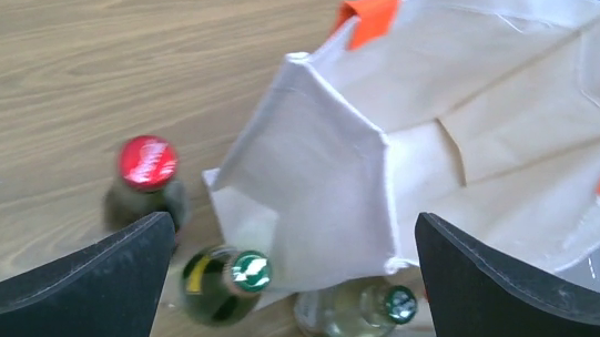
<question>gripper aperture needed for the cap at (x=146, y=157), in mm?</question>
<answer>26</answer>
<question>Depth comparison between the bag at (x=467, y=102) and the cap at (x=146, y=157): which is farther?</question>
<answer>bag</answer>
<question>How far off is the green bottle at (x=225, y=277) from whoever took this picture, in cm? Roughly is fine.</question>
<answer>26</answer>
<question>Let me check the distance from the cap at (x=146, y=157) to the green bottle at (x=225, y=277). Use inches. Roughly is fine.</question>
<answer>4</answer>
